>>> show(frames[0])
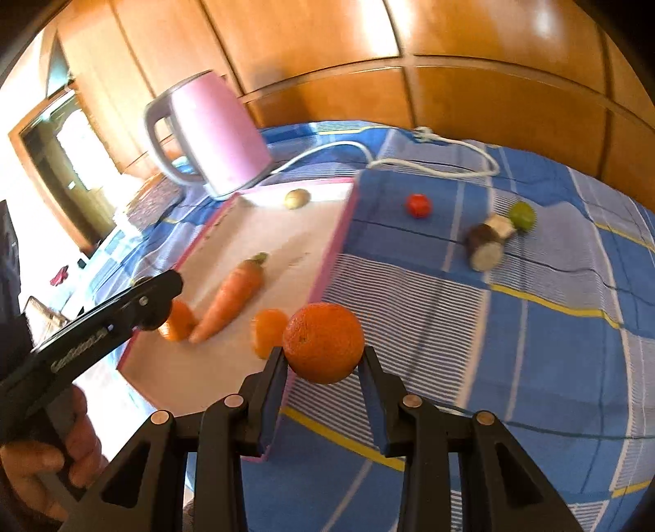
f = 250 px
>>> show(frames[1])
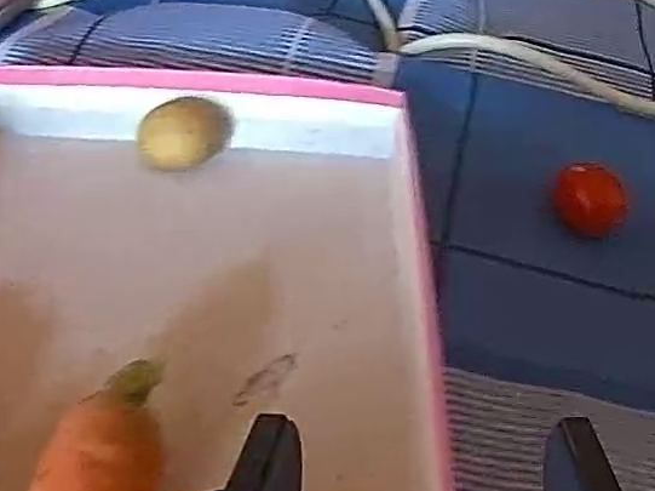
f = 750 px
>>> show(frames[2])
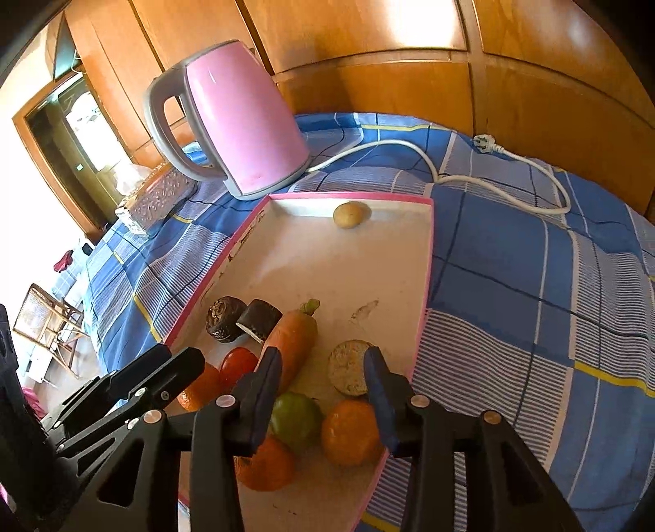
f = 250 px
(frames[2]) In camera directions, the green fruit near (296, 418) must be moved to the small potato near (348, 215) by 1.6 in right, 5.7 in up and 4.4 in forward.
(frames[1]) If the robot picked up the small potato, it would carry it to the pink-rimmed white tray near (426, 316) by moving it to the right in the frame.
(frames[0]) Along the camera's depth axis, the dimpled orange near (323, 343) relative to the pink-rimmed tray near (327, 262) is closer.
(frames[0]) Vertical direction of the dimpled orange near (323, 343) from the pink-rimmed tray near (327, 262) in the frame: down
